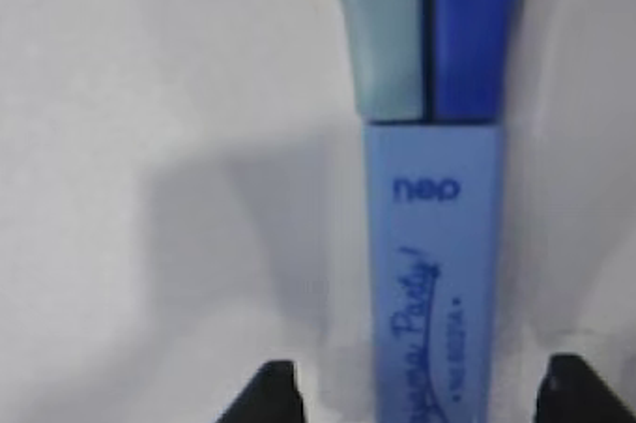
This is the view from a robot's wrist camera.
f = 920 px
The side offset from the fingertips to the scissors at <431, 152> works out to 0.2 cm right.
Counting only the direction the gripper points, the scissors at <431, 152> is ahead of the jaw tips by 1.1 cm.
